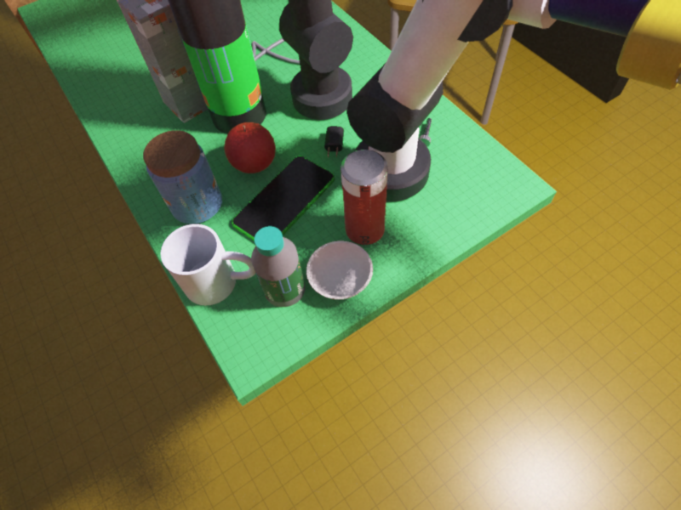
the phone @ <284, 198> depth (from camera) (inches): 27.5
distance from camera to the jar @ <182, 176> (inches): 24.1
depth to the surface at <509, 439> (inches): 53.4
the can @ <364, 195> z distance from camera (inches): 22.3
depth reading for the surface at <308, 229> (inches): 26.8
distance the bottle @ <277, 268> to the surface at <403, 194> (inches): 9.0
